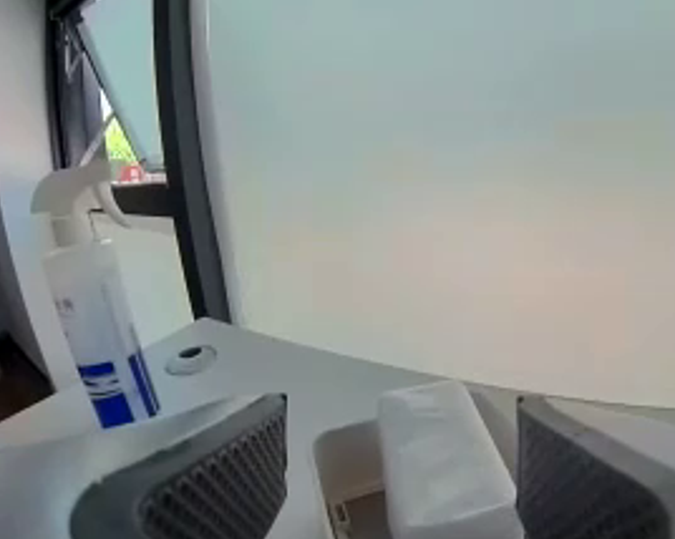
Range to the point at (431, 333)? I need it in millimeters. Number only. 776
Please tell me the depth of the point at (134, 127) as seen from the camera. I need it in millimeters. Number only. 1359
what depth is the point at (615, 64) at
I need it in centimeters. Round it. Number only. 43
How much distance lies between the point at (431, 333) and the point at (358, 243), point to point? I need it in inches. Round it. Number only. 10
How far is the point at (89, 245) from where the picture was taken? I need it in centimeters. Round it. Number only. 29
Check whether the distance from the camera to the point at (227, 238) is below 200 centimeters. Yes.
